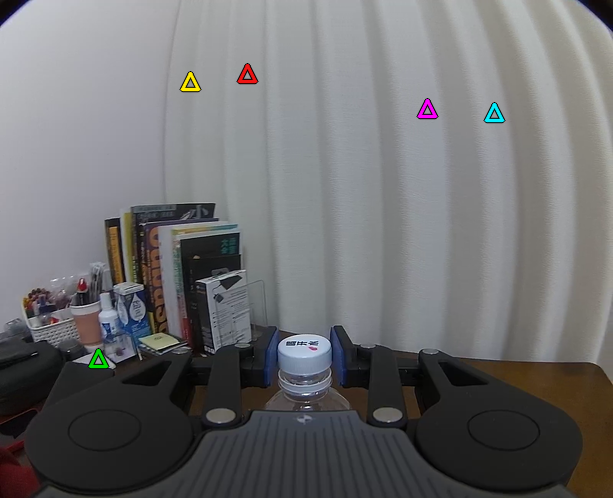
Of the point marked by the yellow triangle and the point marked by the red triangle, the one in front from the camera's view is the point marked by the red triangle.
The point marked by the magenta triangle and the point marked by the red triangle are 44.9 cm apart.
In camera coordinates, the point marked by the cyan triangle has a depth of 38.2 cm.
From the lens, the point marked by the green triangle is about 44.7 cm away.
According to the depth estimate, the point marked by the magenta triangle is 44.4 cm from the camera.
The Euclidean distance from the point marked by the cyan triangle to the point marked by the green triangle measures 89.6 cm.
